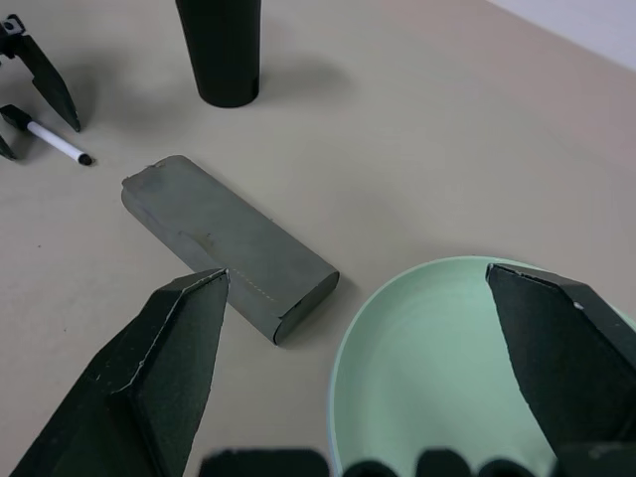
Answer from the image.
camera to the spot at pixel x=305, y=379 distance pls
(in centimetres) Approx. 22.5 centimetres
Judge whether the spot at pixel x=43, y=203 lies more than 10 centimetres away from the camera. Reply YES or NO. YES
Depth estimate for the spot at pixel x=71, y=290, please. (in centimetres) Approx. 25.2 centimetres
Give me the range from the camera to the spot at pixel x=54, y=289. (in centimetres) Approx. 25.2 centimetres
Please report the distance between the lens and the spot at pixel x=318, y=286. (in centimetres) Approx. 23.7 centimetres
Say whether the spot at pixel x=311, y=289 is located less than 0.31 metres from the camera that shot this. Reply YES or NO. YES
